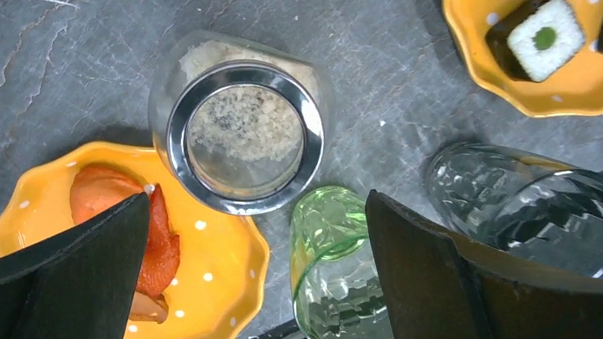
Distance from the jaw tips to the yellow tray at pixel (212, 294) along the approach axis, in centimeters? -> 2.3
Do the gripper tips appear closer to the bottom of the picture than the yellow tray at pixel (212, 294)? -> no
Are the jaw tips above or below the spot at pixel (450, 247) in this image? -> above
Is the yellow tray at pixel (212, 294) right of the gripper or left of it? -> left
